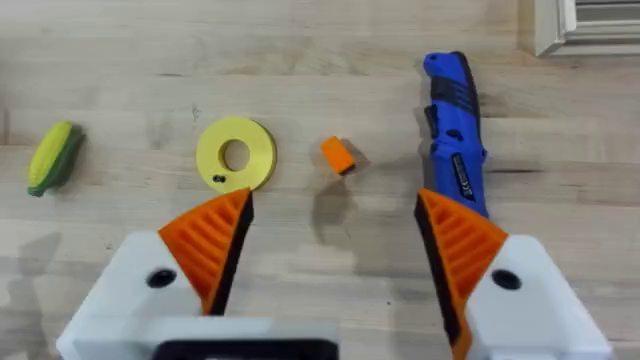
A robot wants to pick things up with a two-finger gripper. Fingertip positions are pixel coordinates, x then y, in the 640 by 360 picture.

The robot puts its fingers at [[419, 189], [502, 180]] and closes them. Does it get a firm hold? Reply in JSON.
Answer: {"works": false, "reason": "off_balance"}

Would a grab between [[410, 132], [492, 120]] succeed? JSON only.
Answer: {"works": true}

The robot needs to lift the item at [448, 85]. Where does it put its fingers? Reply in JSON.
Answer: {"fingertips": [[417, 131], [485, 124]]}

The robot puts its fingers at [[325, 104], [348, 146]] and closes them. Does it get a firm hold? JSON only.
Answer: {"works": false, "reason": "finger_hits_object"}

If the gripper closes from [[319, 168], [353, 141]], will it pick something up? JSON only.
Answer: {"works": true}

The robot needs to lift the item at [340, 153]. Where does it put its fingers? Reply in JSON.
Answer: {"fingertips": [[321, 166], [353, 145]]}

